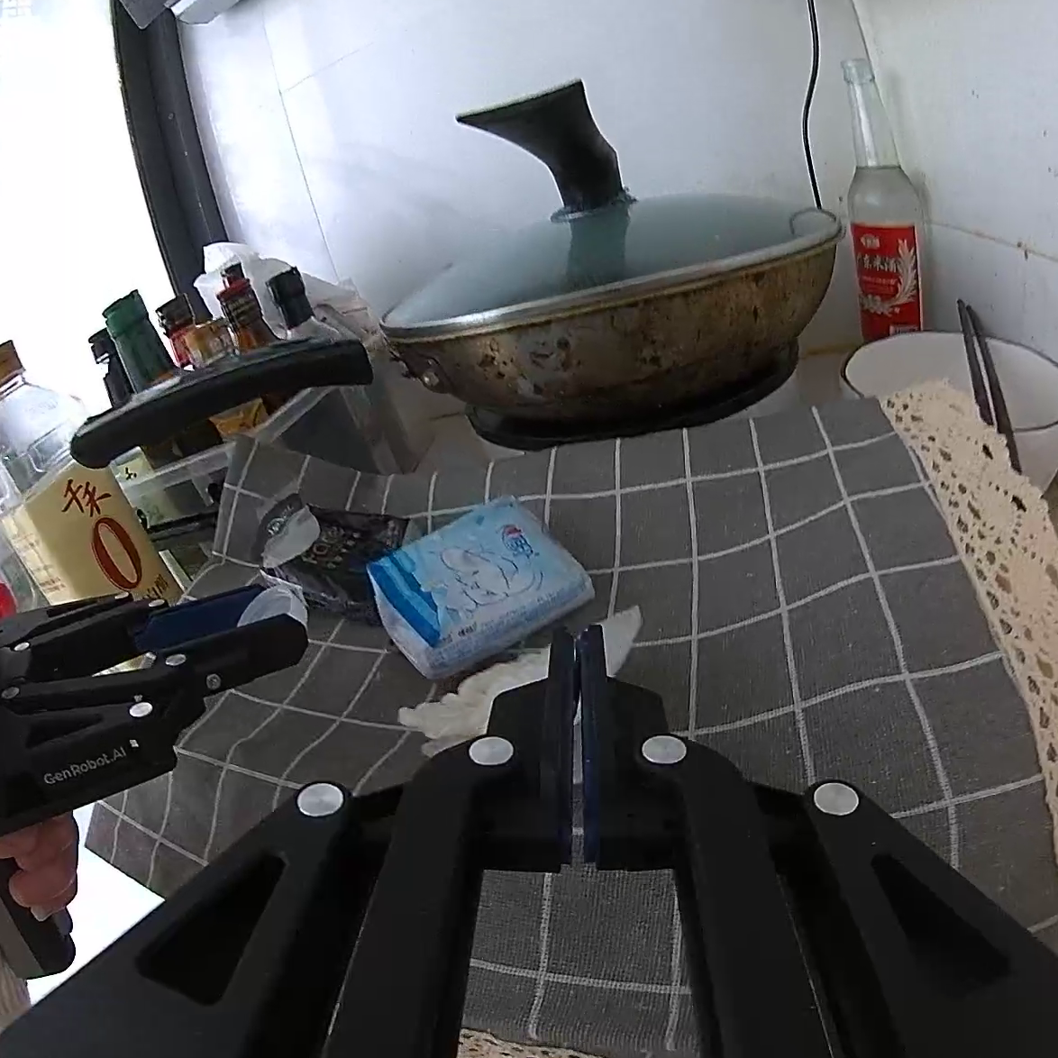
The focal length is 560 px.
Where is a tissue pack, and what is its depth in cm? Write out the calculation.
Pixel: (478, 602)
Edge pixels: (388, 634), (557, 541)
Size in pixels = √((557 - 388)² + (634 - 541)²) = 193 px
Real size ≈ 7.4 cm
Depth = focal length × real size / size in pixels = 560 × 7.4 / 193 = 21.5 cm
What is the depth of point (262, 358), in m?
0.25
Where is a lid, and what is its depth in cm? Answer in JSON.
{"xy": [275, 606], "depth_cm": 17.5}
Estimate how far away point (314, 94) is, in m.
0.43
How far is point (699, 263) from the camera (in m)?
0.22
